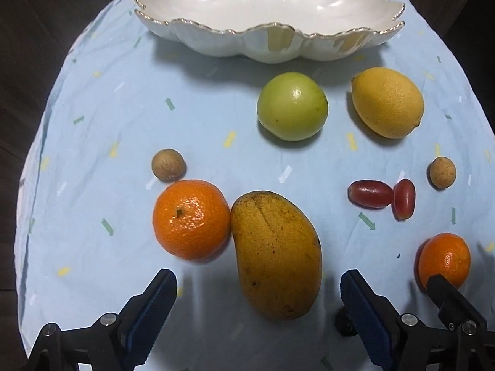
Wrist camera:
Q1. For my lab report, what is the width of the mandarin?
A1. Somewhere near 4 centimetres.

Q2. Measure the green apple at (292,105) to the scalloped white bowl at (200,32), straight line.
A2. About 8 centimetres, straight-line.

Q3. How far off is the dark blueberry from whoever took this picture?
A3. Roughly 13 centimetres from the viewpoint.

Q4. So how far away from us is the green apple in this picture?
A4. The camera is 13 centimetres from the green apple.

Q5. Checking: how far is the lemon from my camera right now?
A5. I'd estimate 13 centimetres.

